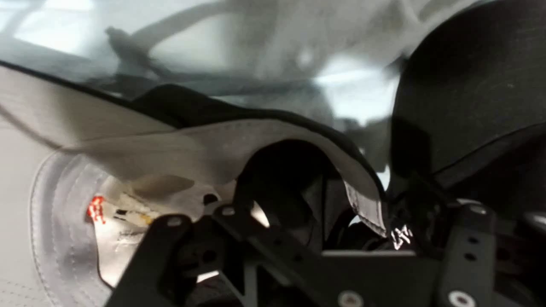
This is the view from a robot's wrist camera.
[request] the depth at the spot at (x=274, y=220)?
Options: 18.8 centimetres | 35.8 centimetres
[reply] 18.8 centimetres
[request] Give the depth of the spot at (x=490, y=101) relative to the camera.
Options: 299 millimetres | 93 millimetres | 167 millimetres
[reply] 167 millimetres
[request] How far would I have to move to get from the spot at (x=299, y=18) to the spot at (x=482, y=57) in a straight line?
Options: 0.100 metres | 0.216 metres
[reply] 0.100 metres
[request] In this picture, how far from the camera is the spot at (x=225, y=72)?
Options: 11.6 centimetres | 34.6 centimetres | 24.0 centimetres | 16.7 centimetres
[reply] 16.7 centimetres
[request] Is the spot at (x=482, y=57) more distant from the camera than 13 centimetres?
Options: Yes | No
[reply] Yes
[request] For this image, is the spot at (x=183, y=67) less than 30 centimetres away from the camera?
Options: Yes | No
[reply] Yes
